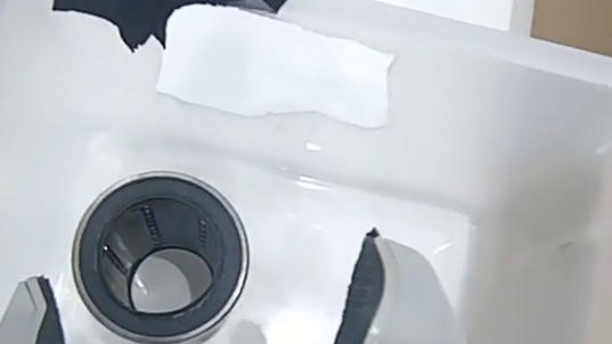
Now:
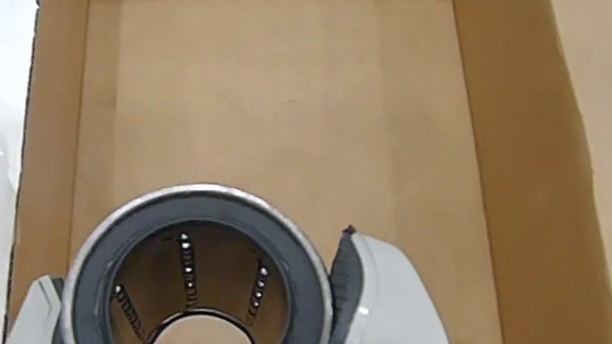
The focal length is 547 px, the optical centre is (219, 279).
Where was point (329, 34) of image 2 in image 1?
out of view
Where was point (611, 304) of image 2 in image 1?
out of view
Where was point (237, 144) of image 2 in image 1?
out of view
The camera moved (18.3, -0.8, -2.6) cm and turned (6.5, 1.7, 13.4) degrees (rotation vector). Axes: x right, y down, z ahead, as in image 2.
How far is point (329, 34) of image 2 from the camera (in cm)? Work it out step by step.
Same point in image 1: out of view, so can't triangulate
Depth by eye ≈ 29.0 cm
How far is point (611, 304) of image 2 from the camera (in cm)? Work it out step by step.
Same point in image 1: out of view, so can't triangulate
Depth by eye ≈ 18.5 cm
